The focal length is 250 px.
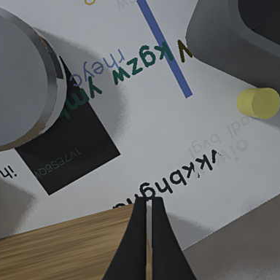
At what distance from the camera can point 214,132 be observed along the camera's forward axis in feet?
0.64

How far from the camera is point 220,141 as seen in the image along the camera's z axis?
0.645ft

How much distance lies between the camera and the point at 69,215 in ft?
0.66

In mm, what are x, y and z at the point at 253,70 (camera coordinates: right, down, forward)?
(72, -44, 151)

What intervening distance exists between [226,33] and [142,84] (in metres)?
0.08

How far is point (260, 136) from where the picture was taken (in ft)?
0.65

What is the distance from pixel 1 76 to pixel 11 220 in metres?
0.11

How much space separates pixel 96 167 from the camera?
194 millimetres

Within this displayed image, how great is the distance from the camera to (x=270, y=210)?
0.64 meters

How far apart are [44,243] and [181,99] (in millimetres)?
143

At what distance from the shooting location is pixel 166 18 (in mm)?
176

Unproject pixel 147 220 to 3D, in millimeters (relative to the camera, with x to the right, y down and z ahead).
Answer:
(7, 67, 206)

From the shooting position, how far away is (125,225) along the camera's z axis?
0.17 m

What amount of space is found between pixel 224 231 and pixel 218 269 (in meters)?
0.12
